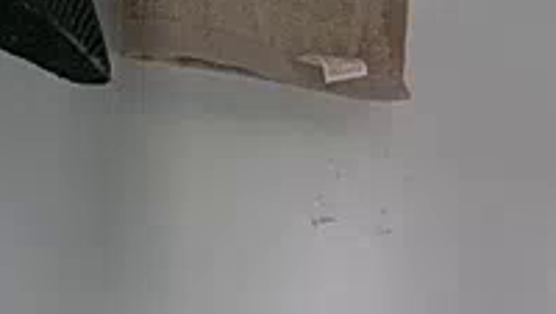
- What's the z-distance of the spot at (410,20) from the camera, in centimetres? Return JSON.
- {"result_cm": 37.1}
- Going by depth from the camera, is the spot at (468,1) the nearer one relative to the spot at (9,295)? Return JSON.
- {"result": false}
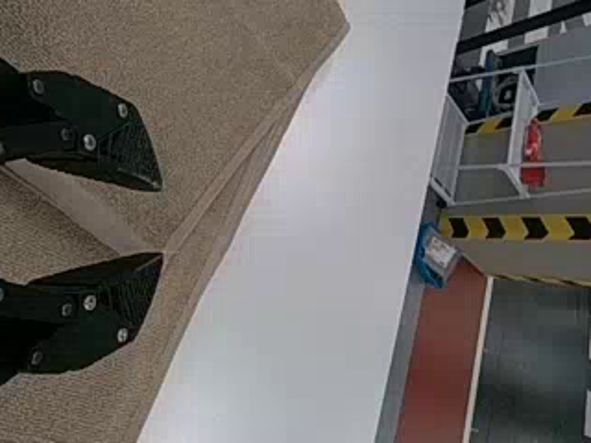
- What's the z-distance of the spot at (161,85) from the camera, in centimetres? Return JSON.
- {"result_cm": 26.9}
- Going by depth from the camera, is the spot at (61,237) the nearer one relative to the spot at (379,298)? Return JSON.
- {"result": true}
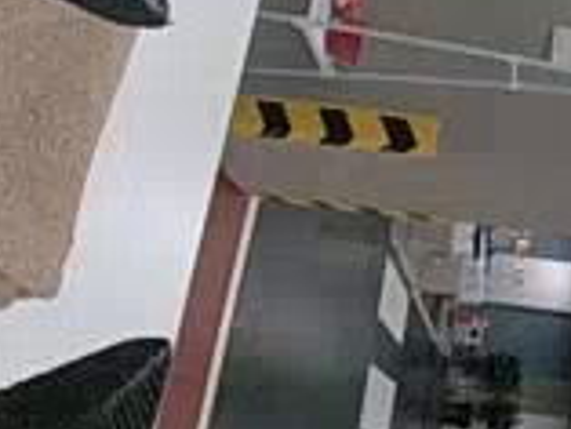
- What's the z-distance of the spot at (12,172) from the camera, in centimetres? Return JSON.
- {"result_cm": 37.0}
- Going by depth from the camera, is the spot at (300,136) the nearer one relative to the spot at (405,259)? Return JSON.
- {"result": true}
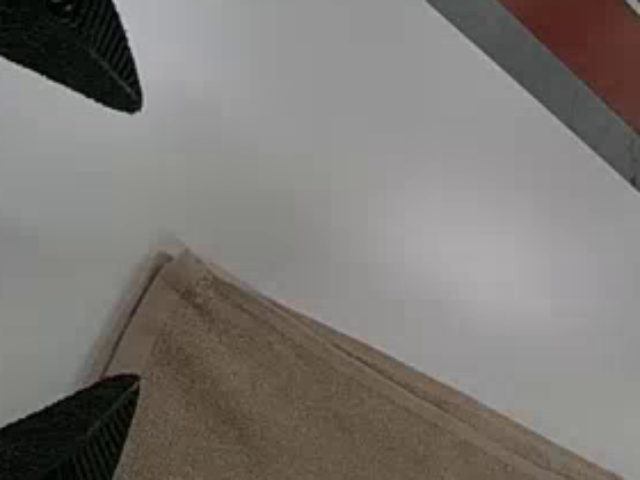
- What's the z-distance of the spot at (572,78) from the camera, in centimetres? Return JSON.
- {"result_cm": 210.5}
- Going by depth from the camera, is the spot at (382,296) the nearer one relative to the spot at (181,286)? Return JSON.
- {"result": false}
